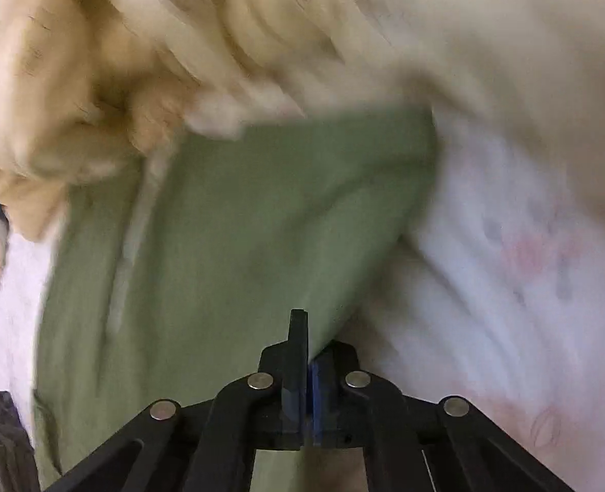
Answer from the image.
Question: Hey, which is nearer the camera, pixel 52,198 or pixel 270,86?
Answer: pixel 270,86

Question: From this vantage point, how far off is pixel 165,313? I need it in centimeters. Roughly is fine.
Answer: 20

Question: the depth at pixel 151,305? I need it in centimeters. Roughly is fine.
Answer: 21

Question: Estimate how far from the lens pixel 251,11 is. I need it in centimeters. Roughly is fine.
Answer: 15

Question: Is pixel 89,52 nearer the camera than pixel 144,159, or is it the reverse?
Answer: pixel 89,52

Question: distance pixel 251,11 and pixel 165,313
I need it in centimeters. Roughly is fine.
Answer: 21

